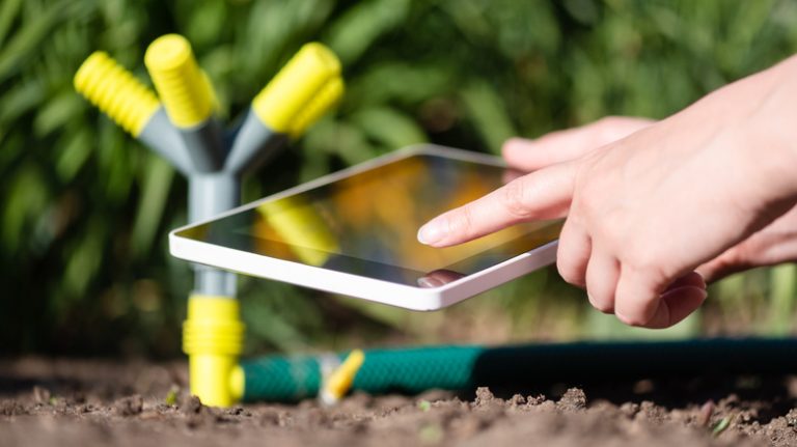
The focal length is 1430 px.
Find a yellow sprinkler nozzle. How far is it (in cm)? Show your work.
Pixel: (180, 81)
Opposite edges: (160, 37), (198, 123)
Size in pixels = √((198 - 160)² + (123 - 37)²) = 94 px
Physical size ≈ 4.3 cm
Depth = focal length · physical size / size in pixels = 1430 · 4.3 / 94 = 65.4 cm
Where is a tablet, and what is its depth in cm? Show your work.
Pixel: (375, 232)
Opposite edges: (169, 239), (558, 226)
Size in pixels = √((558 - 169)² + (239 - 226)²) = 389 px
Physical size ≈ 17.6 cm
Depth = focal length · physical size / size in pixels = 1430 · 17.6 / 389 = 64.7 cm
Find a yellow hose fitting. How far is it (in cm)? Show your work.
Pixel: (214, 348)
Opposite edges: (210, 296), (219, 406)
Size in pixels = √((219 - 210)² + (406 - 296)²) = 110 px
Physical size ≈ 5.2 cm
Depth = focal length · physical size / size in pixels = 1430 · 5.2 / 110 = 67.6 cm
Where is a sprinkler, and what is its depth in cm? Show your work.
Pixel: (212, 168)
Opposite edges: (184, 37), (221, 404)
Size in pixels = √((221 - 184)² + (404 - 37)²) = 369 px
Physical size ≈ 17.7 cm
Depth = focal length · physical size / size in pixels = 1430 · 17.7 / 369 = 68.6 cm
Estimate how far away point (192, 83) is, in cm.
65.1
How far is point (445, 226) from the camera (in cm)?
60.4
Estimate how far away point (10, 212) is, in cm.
90.9
